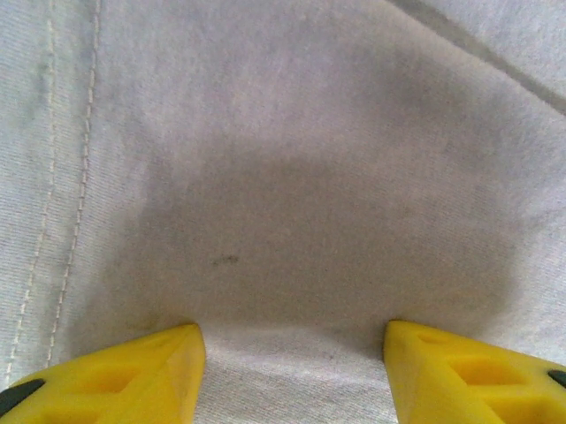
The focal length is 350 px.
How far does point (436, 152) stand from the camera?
0.086 metres

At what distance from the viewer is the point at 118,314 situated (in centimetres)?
9.2

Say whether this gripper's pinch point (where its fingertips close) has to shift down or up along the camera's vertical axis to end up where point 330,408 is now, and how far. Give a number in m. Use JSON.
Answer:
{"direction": "down", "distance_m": 0.022}

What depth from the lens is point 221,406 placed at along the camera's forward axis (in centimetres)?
9.6

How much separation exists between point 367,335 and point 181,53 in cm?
8.7

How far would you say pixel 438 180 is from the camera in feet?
0.287

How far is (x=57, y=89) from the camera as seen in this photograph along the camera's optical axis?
0.274ft

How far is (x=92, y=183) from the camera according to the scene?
0.087m

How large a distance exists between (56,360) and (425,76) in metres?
0.122

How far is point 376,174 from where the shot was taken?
0.087 m

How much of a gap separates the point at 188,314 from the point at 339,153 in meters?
0.058

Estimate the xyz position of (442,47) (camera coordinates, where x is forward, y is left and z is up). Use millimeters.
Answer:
(82, -38, 40)

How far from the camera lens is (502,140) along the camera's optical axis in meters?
0.086

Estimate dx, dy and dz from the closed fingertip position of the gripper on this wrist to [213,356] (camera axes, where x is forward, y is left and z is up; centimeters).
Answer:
(0.1, 2.2, -0.6)

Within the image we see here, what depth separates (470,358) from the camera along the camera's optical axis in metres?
0.070

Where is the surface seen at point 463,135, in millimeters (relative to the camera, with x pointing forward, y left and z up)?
(85, -44, 19)

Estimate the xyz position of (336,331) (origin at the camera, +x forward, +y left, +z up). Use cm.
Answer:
(9.4, -1.4, -3.3)

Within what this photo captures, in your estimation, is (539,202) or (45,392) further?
(539,202)

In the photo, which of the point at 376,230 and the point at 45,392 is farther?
the point at 376,230

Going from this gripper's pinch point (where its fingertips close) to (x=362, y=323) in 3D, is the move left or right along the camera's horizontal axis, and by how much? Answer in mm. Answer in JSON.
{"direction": "right", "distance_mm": 19}

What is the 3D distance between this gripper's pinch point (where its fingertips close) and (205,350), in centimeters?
2.5

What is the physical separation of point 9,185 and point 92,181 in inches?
0.83

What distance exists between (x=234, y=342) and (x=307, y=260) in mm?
31

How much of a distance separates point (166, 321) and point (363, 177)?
0.065 m
